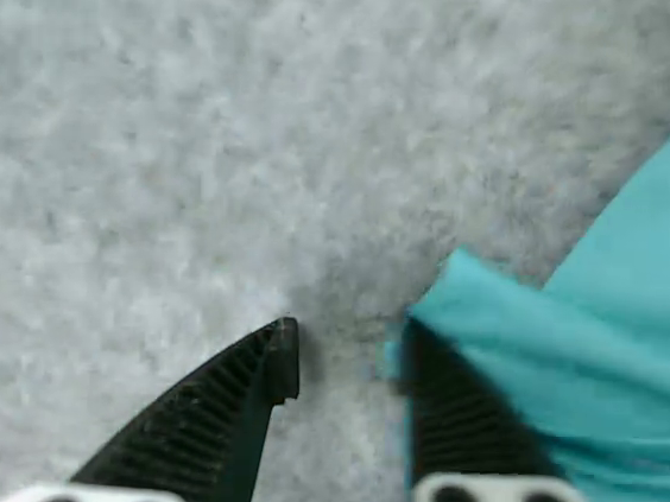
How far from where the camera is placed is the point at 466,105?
114 millimetres

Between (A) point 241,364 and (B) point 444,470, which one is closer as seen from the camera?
(B) point 444,470

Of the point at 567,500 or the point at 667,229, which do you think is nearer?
the point at 567,500

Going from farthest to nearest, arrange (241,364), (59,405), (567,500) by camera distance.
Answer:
(59,405) > (241,364) > (567,500)

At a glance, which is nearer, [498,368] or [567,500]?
[567,500]

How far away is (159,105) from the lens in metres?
0.12

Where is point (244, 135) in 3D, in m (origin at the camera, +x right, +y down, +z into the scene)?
(-0.020, -0.025, 0.117)

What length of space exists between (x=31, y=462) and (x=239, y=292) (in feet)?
0.23

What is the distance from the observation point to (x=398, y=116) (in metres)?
0.12

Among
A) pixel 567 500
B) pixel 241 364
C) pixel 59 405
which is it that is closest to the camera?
pixel 567 500

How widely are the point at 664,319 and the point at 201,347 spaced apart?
0.10 m

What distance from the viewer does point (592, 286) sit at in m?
0.11

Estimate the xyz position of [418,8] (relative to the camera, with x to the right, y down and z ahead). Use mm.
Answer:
(17, -49, 111)

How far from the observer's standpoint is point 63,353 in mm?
129

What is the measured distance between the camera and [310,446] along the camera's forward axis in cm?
13.1

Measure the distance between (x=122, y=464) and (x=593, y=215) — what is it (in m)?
0.10

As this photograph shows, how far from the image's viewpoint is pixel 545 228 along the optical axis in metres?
0.12

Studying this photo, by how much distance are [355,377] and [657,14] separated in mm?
99

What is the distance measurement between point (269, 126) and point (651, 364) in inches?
3.62

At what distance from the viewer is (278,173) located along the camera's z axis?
0.388ft

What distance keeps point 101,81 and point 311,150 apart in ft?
0.16

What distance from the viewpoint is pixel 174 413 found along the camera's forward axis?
0.09 meters

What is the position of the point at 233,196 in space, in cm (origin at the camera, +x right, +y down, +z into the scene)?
(-2.3, -1.2, 12.0)
